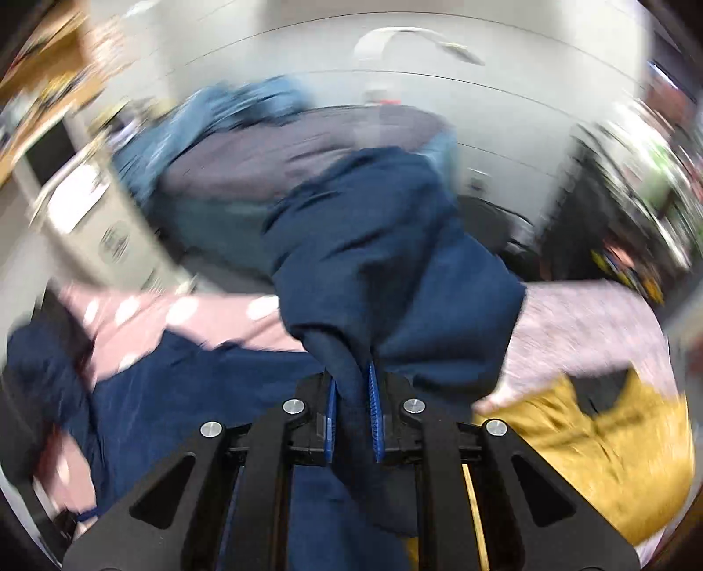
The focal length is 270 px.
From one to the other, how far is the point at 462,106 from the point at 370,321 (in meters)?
1.17

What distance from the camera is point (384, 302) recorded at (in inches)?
5.07

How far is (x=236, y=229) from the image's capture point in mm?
1045

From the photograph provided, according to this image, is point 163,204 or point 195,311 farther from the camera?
point 163,204

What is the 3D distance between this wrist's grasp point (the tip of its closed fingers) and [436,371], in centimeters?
4.4

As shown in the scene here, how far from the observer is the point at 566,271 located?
2.111 feet

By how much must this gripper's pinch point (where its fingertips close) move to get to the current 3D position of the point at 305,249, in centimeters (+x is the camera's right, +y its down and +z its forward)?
(-2.4, -5.6, 0.7)

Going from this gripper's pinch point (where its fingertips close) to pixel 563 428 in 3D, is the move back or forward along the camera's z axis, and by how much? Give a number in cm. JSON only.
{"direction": "forward", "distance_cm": 13.5}

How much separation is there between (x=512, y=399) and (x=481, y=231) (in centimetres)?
71.8

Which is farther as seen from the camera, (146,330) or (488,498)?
(146,330)

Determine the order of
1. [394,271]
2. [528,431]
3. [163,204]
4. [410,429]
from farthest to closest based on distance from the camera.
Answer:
[163,204], [528,431], [394,271], [410,429]

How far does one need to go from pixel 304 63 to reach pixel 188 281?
1.34 meters

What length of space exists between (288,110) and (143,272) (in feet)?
3.44

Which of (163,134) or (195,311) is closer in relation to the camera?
(195,311)

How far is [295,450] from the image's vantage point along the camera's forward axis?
0.07 meters

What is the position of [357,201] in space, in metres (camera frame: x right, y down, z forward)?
(0.004, -0.047, 0.143)

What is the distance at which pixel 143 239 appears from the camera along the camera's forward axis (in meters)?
1.01

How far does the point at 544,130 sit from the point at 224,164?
4.222 ft

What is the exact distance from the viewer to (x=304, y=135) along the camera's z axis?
0.88 metres

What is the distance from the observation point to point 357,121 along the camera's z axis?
76.7 cm

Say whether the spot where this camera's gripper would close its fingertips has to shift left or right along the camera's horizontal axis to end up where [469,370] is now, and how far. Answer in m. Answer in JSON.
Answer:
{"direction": "right", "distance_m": 0.064}

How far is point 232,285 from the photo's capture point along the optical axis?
1.36m

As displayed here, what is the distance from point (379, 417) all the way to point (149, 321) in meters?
0.61

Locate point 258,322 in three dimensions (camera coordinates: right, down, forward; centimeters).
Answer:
(-16.8, 6.4, 47.8)

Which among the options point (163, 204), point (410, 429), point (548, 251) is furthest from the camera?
point (163, 204)

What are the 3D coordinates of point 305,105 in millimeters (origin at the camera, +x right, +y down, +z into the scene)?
(-221, -913, 1122)

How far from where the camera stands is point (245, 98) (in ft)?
3.48
